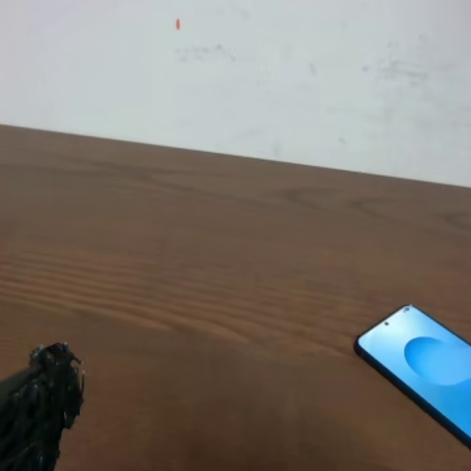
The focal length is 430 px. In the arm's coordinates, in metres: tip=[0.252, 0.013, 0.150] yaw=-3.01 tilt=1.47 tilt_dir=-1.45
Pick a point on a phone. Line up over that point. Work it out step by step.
Phone: pixel (427, 360)
Spot straight below the gripper: below the picture
Gap right in the picture ≈ 0.127 m
Gap up in the picture ≈ 0.156 m
Picture right, in the arm's axes = (cos(yaw), sin(yaw)) = (cos(-3.01), sin(-3.01)) = (-0.991, -0.131)
Picture up, in the arm's axes = (-sin(yaw), cos(yaw)) = (0.131, -0.991)
Move = gap right × picture right + gap up × picture up = 0.127 × (-0.991, -0.131) + 0.156 × (0.131, -0.991) = (-0.105, -0.171) m
New position = tip + move = (0.252, 0.013) + (-0.105, -0.171) = (0.147, -0.158) m
Length of the move = √((-0.105)² + (-0.171)²) = 0.201 m
Lined up already (within 0.02 m)? 0.201 ≥ 0.02, so no
